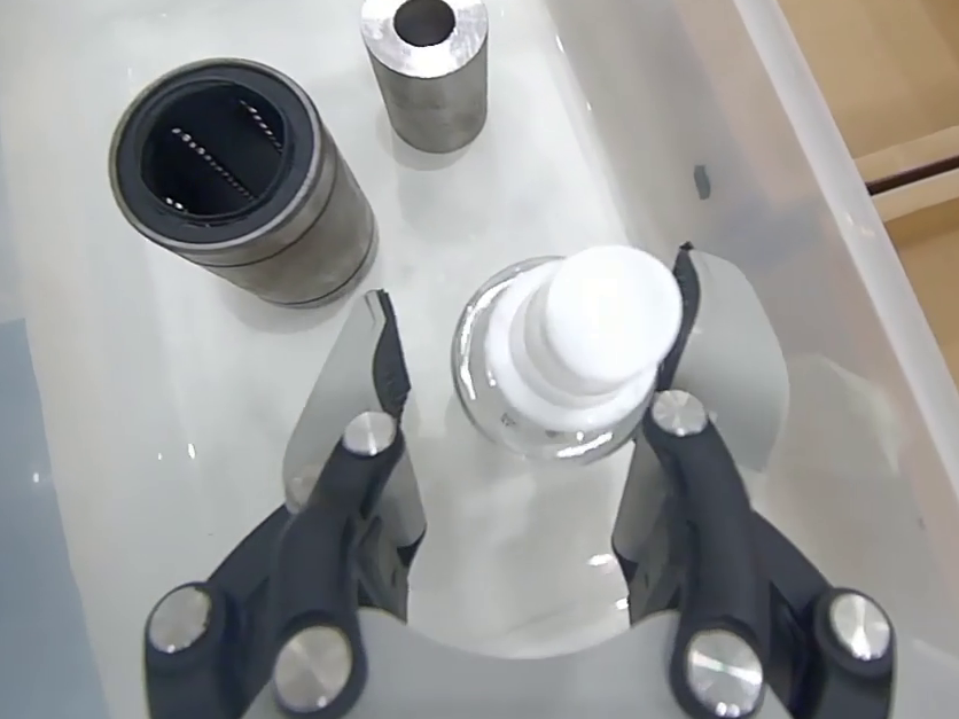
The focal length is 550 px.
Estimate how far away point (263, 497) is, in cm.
18.0
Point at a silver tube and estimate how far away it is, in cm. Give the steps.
Position in the image: (427, 26)
Opposite edges: (371, 59), (486, 59)
Size in pixels = 486 - 371 = 115 px
Physical size ≈ 3.4 cm
Depth = focal length * physical size / size in pixels = 550 * 3.4 / 115 = 16.3 cm
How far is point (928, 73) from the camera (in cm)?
23.0
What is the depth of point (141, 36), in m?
0.211
